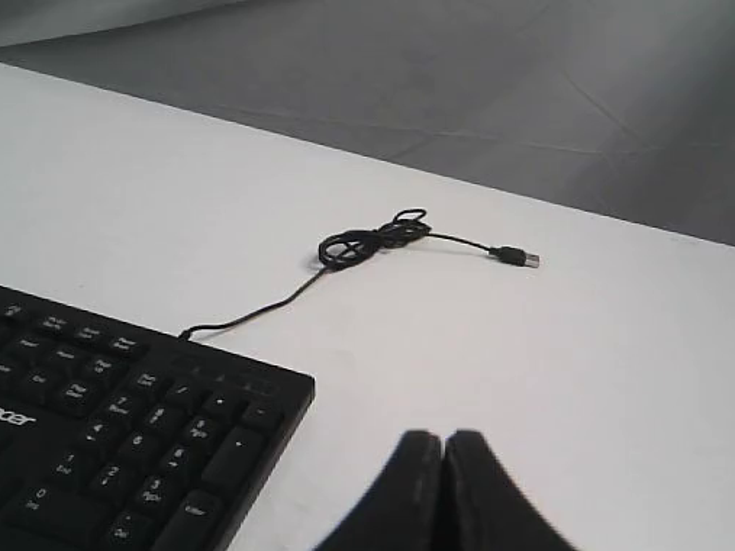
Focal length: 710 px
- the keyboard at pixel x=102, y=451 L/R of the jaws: Left
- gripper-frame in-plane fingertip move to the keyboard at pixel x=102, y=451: Left by 5.2 inches, down by 3.1 inches
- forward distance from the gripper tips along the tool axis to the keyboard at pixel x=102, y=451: 6.1 inches
